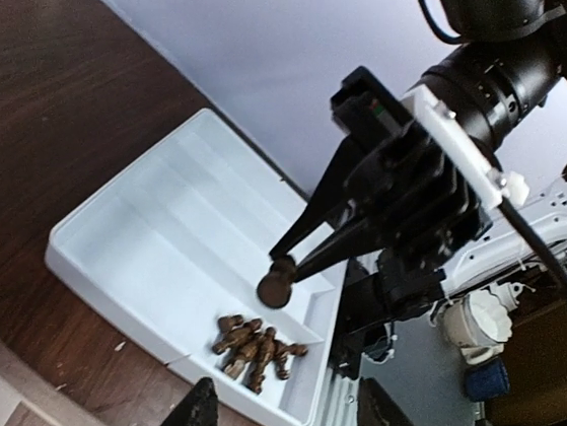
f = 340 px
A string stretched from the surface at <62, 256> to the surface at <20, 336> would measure 69 millimetres.
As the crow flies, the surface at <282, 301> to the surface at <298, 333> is 204 millimetres.
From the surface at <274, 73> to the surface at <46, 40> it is 344 millimetres.
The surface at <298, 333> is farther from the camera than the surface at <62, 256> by 145 millimetres.
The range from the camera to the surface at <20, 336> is 182 millimetres.
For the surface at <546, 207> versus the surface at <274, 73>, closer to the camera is the surface at <546, 207>.
